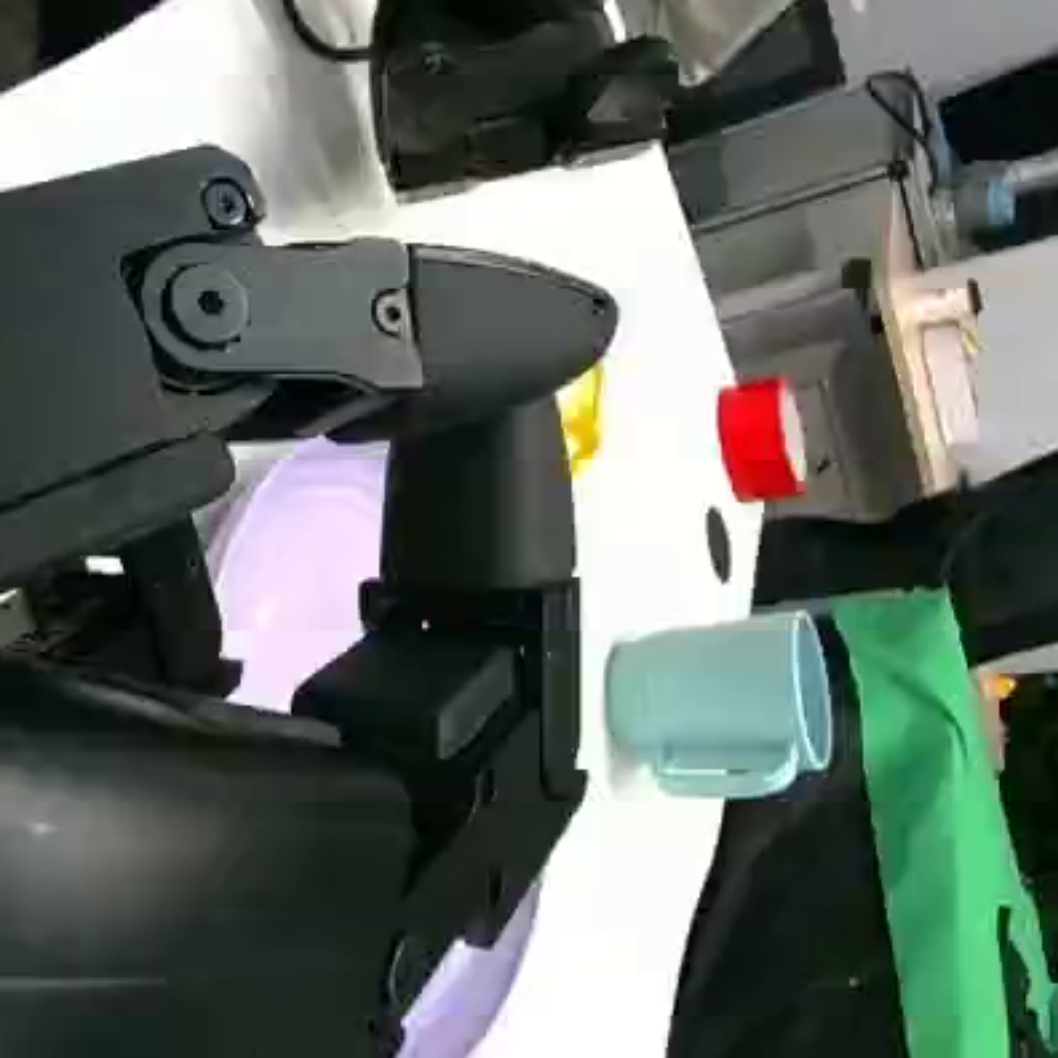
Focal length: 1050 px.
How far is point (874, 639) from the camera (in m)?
1.11
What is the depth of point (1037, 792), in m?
3.52
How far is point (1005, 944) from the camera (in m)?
1.00
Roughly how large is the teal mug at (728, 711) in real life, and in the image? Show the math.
Physical span ≈ 11.6 cm
Edges: (609, 733), (830, 693)
Span in pixels = √((830 − 609)² + (733 − 693)²) = 225 px
